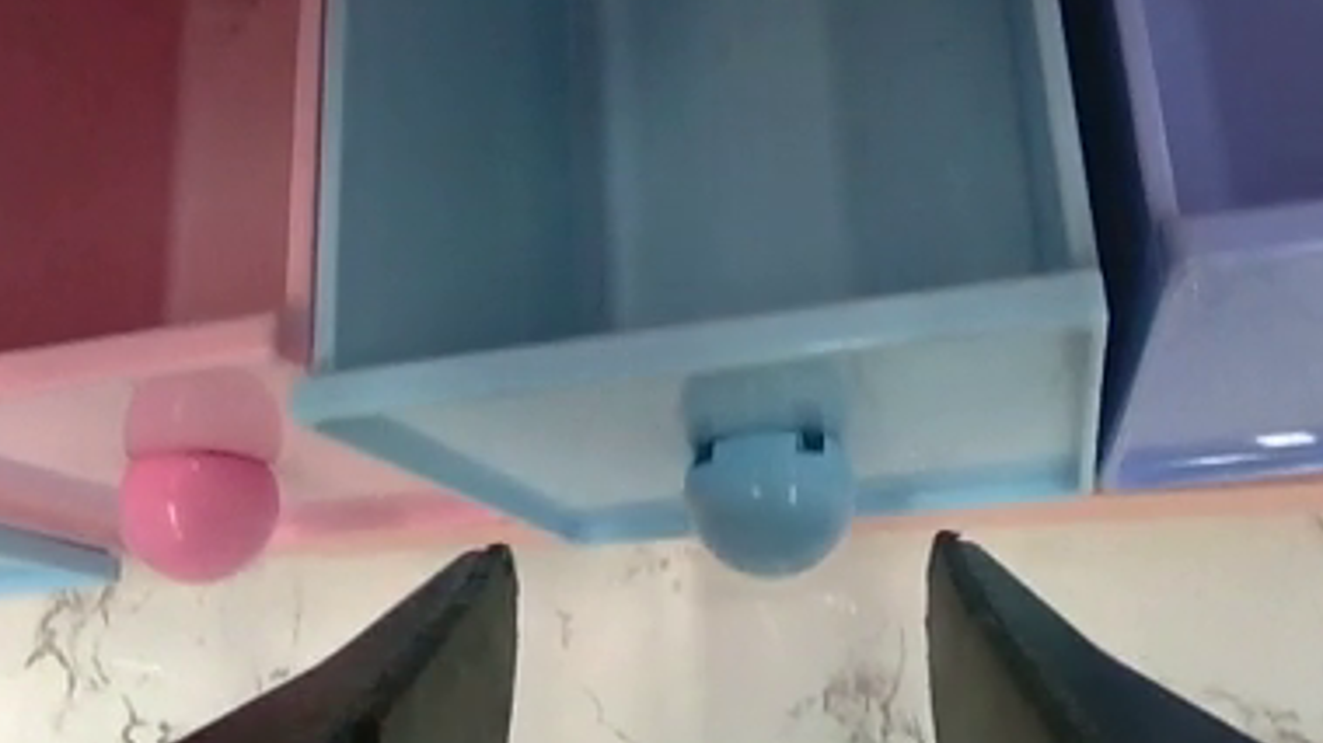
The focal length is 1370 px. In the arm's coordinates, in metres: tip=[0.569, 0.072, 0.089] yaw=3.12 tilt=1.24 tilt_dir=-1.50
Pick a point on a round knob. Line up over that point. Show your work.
Round knob: pixel (769, 493)
Going straight down, the gripper lands at: (837, 676)
Gap right in the picture ~ 0.008 m, ignoring height (the point only appears left of the landing spot because of the viewpoint)
Gap up in the picture ~ 0.007 m
Picture right, in the arm's axes = (cos(yaw), sin(yaw)) = (cos(3.12), sin(3.12)) = (-1.000, 0.022)
Picture up, in the arm's axes = (-sin(yaw), cos(yaw)) = (-0.022, -1.000)
Move = gap right * picture right + gap up * picture up = 0.008 * (-1.000, 0.022) + 0.007 * (-0.022, -1.000) = (-0.008, -0.007) m
Target = tip + move = (0.569, 0.072) + (-0.008, -0.007) = (0.561, 0.065) m
Length of the move = sqrt((-0.008)**2 + (-0.007)**2) = 0.011 m
Lined up before moving (within 0.02 m)? 0.011 < 0.02, so yes
